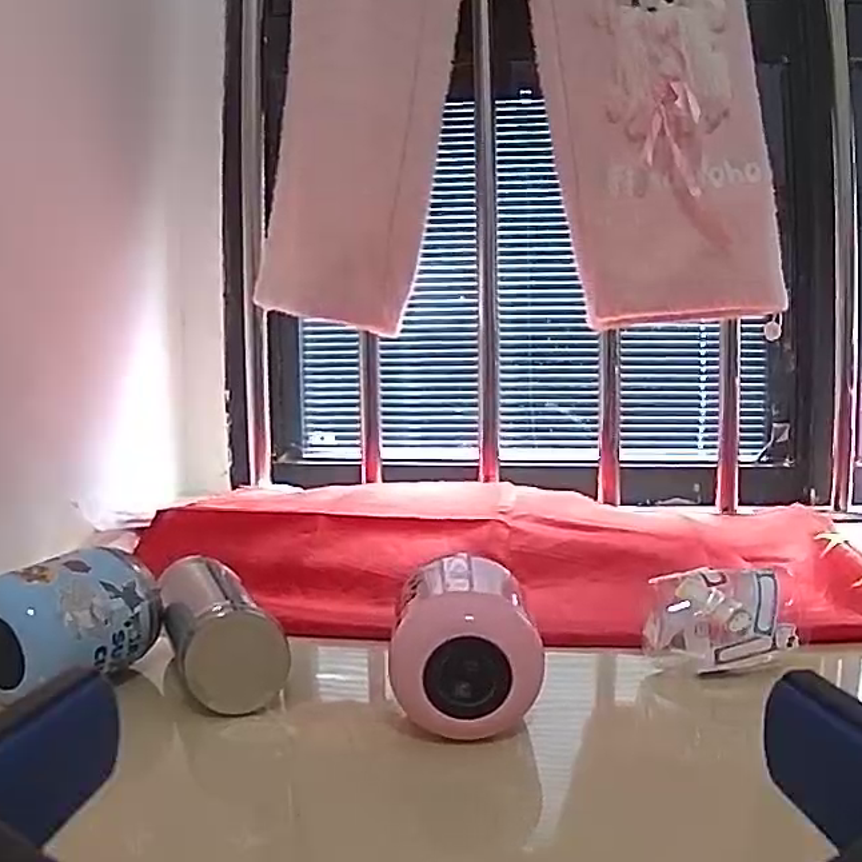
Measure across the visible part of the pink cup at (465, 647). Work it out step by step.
True size ≈ 7.9 cm
Edges: (390, 647), (542, 647)
Size in the image = 542 - 390 = 152 px
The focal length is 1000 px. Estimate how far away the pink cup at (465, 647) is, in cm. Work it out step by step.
Distance = focal length * true size / size in the image = 1000 * 7.9 / 152 = 52.0 cm
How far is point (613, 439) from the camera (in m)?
1.061
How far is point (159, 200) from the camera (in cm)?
113.2
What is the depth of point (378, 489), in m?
1.020
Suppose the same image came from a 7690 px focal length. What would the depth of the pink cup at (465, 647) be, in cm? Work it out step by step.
Distance = focal length * true size / size in the image = 7690 * 7.9 / 152 = 399.7 cm
